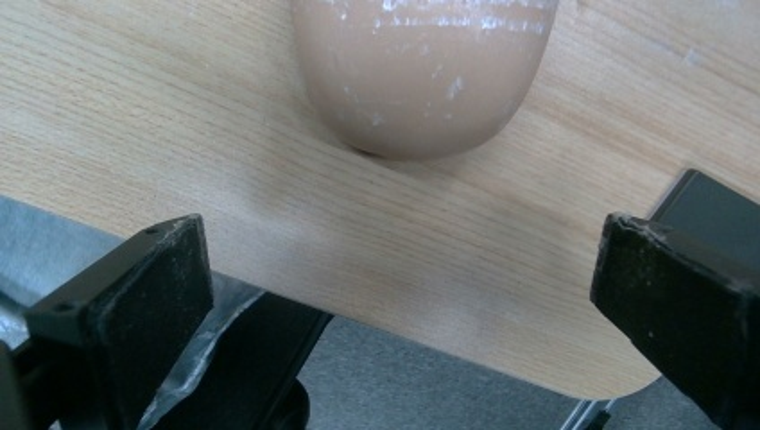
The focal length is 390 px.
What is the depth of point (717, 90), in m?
0.106
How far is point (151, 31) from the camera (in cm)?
10.1
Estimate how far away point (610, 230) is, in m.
0.085
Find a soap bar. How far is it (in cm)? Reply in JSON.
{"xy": [420, 67], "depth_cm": 7.9}
